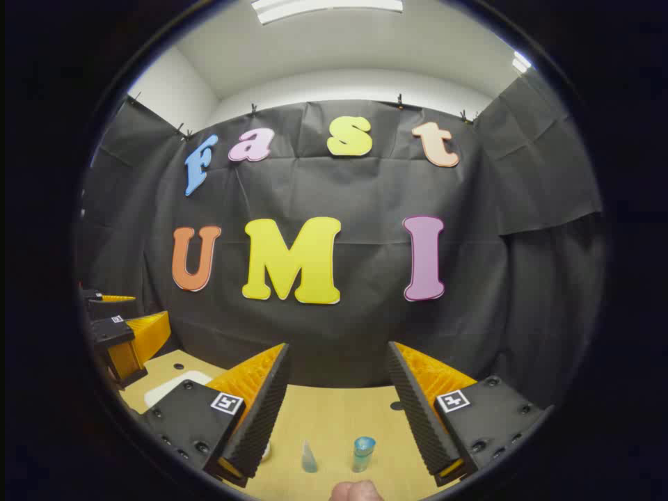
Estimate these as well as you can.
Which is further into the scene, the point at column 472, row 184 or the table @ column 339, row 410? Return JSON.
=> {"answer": "point at column 472, row 184"}
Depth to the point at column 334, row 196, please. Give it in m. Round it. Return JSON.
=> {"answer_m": 0.78}
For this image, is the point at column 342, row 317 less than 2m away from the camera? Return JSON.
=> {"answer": true}
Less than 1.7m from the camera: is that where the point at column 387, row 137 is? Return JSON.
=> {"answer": true}
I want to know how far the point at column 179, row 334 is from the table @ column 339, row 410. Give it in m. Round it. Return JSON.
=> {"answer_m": 0.82}
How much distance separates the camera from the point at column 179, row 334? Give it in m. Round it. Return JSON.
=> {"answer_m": 0.79}
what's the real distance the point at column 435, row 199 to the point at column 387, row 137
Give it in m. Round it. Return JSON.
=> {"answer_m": 0.39}
